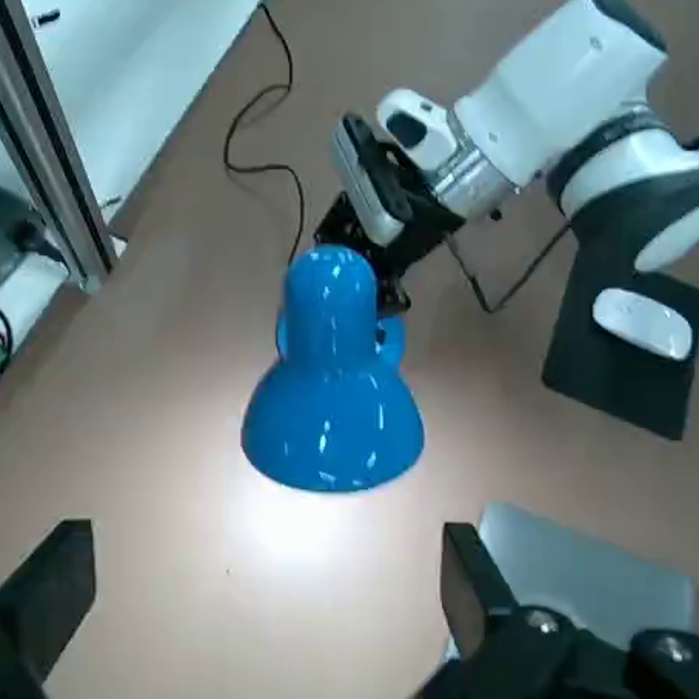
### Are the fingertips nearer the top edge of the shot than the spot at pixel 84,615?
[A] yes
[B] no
A

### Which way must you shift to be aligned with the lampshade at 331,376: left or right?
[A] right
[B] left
A

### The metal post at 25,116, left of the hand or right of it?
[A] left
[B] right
A

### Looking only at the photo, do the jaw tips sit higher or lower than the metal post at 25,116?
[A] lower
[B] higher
A

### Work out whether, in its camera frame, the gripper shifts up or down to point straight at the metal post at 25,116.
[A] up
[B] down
A

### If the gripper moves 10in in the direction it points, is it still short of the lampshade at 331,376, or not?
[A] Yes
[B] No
B

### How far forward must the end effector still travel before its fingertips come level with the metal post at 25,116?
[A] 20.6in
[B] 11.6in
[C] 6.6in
B

